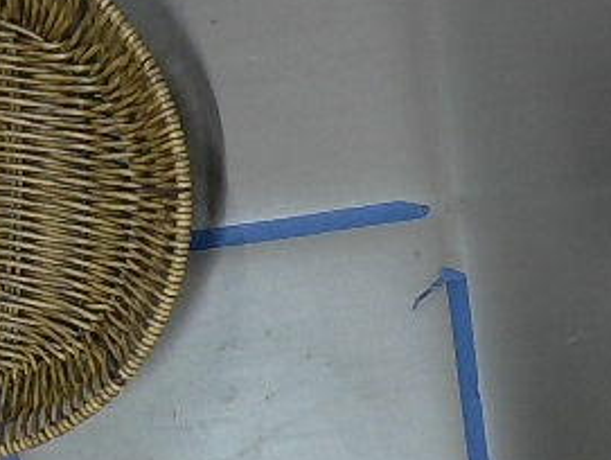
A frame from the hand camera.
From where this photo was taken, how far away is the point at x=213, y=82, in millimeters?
509 mm
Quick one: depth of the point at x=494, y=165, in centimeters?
49.5 cm
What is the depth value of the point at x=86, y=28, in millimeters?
491 mm
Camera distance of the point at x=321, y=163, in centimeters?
50.4 cm
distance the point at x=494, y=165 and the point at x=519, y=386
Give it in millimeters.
107 mm
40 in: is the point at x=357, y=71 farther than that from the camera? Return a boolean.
false
